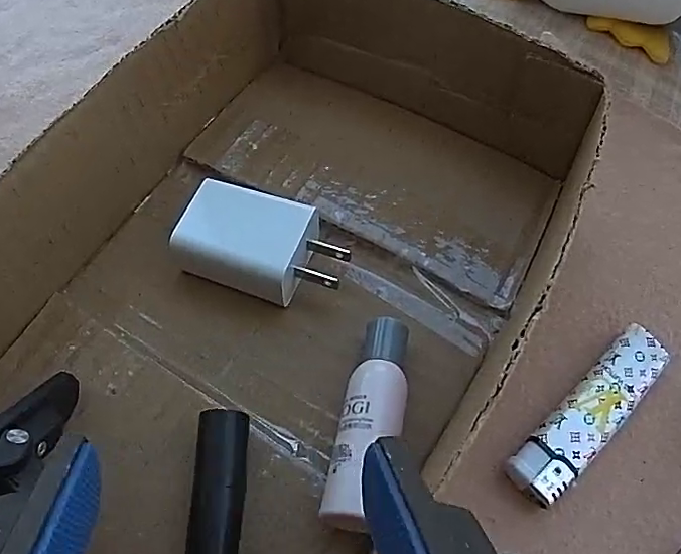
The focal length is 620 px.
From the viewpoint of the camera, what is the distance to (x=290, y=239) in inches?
8.67

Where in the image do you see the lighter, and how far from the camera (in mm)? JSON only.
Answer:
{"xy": [594, 412], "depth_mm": 207}

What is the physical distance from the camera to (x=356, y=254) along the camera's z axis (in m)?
0.242

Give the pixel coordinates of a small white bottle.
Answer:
[363, 432]

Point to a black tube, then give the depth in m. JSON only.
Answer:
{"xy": [217, 490], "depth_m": 0.182}

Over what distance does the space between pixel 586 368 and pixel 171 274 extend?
0.546 feet

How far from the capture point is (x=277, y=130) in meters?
0.273

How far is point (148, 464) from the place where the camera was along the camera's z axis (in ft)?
0.647

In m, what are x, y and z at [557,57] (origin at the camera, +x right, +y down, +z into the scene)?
(0.087, -0.084, 0.223)

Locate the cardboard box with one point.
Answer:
(538, 281)

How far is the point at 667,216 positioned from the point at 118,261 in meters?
0.249

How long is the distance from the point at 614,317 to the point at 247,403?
0.150 metres

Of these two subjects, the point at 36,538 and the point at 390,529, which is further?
the point at 390,529

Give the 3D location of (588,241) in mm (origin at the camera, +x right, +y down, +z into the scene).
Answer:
(109, -16, 257)

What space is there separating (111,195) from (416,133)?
13.7 cm

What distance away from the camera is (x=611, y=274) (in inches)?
9.80

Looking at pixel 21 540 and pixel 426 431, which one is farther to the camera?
pixel 426 431

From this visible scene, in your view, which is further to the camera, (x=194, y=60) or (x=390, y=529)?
(x=194, y=60)

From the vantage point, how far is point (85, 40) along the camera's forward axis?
1.064 feet

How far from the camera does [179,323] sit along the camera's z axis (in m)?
0.226

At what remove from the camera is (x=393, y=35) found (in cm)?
26.2

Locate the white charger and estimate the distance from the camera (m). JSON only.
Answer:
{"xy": [247, 241], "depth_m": 0.220}
